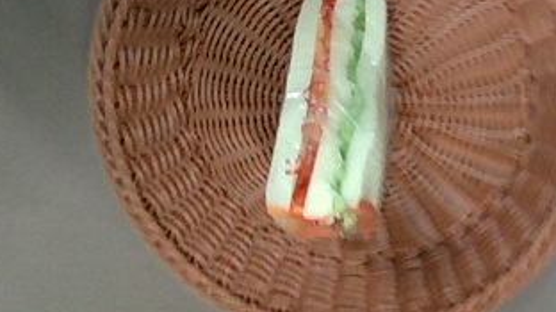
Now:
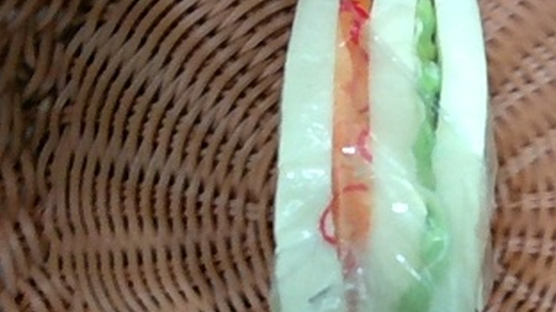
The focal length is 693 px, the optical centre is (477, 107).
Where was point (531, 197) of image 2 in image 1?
[428, 97]
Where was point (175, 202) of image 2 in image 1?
[251, 94]
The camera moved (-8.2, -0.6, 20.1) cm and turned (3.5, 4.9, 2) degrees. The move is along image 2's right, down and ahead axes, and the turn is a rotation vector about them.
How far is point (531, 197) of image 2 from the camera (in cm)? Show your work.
Match in image 1: (428, 97)
Lens distortion: small
Without the rotation = (428, 97) rotated by (-3.5, -4.9, -2) degrees = (368, 142)
Shift in x = 368 - 531 = -163 px
Pixels from centre = 368 - 477 = -109 px
Depth = (focal length × move right - pixels from centre × move ahead) / shift = (693 × (-8.2) - (-109) × 20.1) / (-163) = (-5682.6 - (-2190.9)) / (-163) = -3491.7 / (-163) = 21.4 cm
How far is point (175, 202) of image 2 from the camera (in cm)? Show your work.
Match in image 1: (251, 94)
Lens distortion: small
Without the rotation = (251, 94) rotated by (-3.5, -4.9, -2) degrees = (184, 146)
Shift in y = 146 - 202 = -56 px
Pixels from centre = 146 - 107 = 39 px
Depth = (focal length × move down - pixels from centre × move ahead) / shift = (693 × (-0.6) - 39 × 20.1) / (-56) = (-415.8 - 783.9) / (-56) = -1199.7 / (-56) = 21.4 cm
